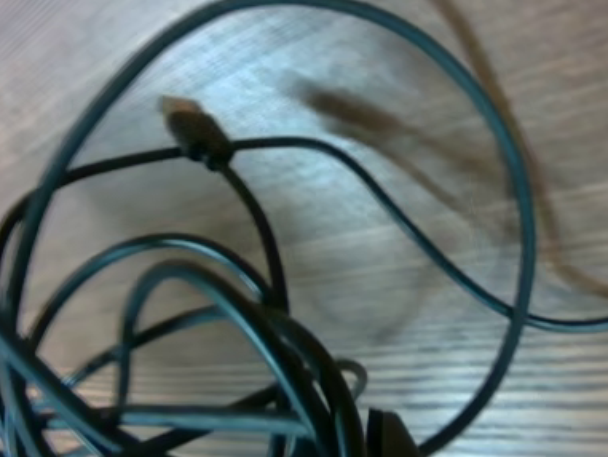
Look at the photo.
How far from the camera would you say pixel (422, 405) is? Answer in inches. Depth: 7.1 in.
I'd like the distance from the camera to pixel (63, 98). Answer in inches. The camera is 9.9 in from pixel (63, 98).
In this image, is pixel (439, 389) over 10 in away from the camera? no
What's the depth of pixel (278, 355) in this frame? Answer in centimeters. Roughly 8.3 cm from the viewpoint.
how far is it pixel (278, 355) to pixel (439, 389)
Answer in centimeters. Somewhere around 11.1 cm.
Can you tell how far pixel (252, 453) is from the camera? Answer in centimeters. 24.7 cm or so.
